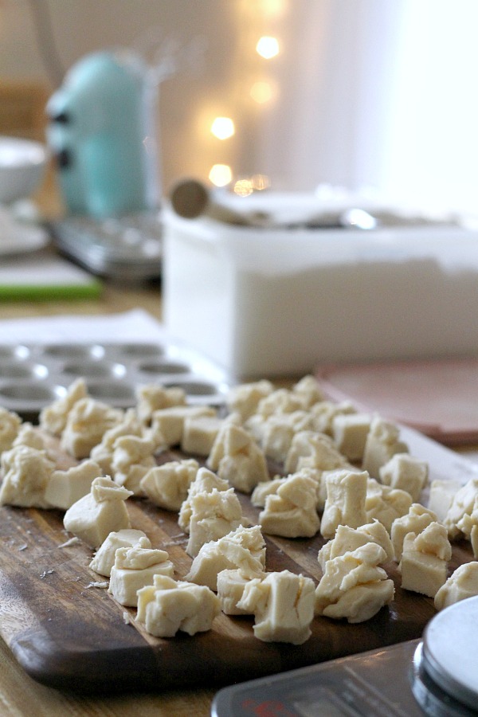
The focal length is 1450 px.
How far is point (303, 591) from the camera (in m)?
0.616
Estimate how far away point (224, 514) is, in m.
0.698
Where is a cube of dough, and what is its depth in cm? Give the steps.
Pixel: (176, 607)
Opposite edges: (138, 605), (220, 609)
Apparent size = √((220 − 138)² + (609 − 605)²) = 82 px
True size ≈ 3.5 cm
Depth = focal length × true size / apparent size = 1450 × 3.5 / 82 = 61.9 cm
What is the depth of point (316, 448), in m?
0.791
